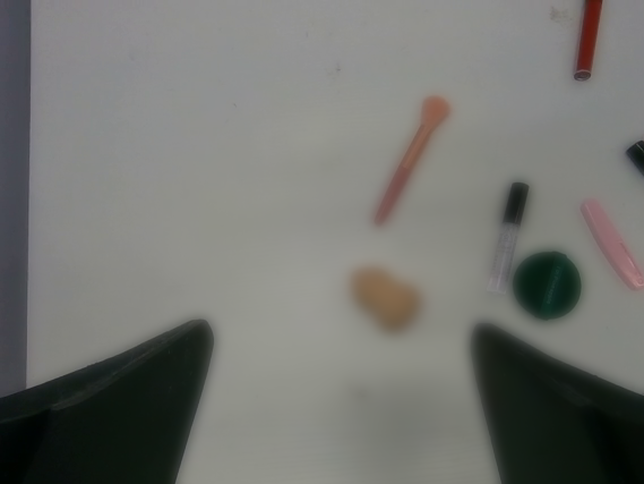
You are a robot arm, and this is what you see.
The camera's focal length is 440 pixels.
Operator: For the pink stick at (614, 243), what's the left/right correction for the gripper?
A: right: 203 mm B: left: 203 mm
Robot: A
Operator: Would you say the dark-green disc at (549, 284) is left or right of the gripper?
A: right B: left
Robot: A
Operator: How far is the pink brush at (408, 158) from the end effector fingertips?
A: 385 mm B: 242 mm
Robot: B
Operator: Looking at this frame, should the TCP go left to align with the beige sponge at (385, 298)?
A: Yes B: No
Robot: B
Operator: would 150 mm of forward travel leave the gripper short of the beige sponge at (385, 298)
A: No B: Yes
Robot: A
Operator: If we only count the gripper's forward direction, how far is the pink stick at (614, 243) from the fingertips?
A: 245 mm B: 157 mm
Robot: B
